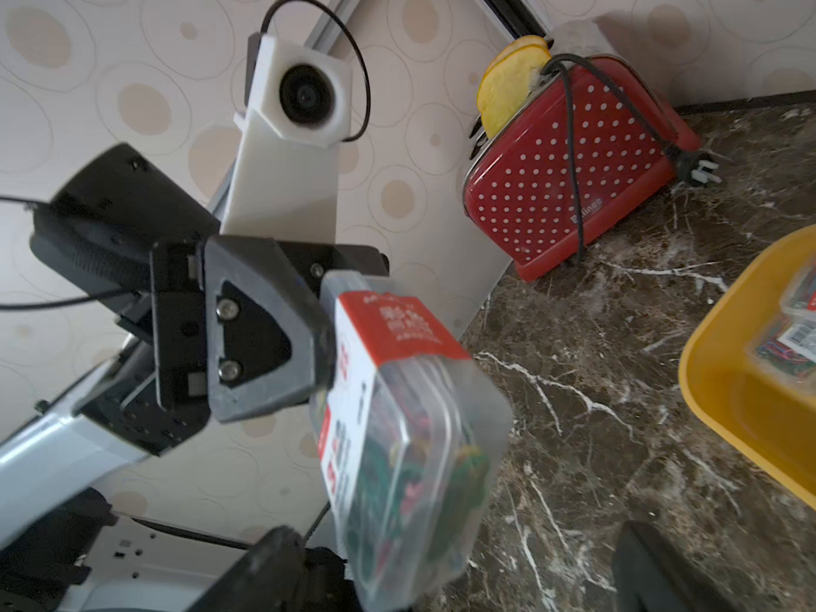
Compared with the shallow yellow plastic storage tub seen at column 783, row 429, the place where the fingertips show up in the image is lower.
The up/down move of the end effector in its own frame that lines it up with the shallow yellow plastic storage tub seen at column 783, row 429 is 0.111 m down.
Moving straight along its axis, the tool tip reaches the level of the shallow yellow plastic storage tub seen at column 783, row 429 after 0.168 m.
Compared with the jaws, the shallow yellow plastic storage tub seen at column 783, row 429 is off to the right.
